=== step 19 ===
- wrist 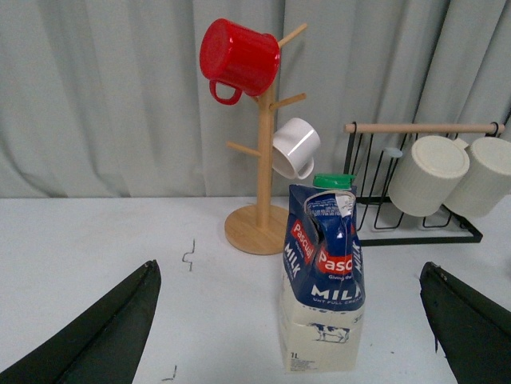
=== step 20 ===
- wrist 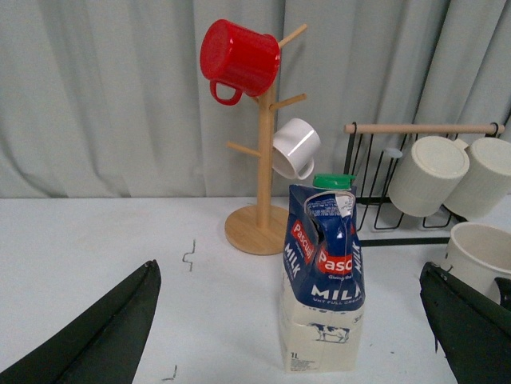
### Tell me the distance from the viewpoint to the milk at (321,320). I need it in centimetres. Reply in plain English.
That's 27.4 cm.

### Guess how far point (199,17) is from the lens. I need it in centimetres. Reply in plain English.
Point (199,17) sits about 42.2 cm away.

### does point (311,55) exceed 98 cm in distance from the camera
No.

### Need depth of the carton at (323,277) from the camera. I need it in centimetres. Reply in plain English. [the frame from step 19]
It's 23.8 cm away.

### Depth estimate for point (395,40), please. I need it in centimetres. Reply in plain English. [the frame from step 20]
Looks like 46.5 cm.

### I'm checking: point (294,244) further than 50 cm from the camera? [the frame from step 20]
No.

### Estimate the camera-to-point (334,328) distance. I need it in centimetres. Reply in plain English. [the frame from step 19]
About 27.8 cm from the camera.

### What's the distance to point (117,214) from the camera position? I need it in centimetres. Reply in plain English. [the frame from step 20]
56.6 cm or so.

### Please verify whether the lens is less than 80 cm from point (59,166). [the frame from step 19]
Yes.

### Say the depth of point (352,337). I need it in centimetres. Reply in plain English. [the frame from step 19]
About 28.6 cm from the camera.

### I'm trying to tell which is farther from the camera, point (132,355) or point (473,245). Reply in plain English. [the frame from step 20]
That's point (473,245).

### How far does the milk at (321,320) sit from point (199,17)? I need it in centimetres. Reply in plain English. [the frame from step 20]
I get 39.8 cm.

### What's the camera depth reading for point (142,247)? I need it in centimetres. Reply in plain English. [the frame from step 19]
That's 49.1 cm.

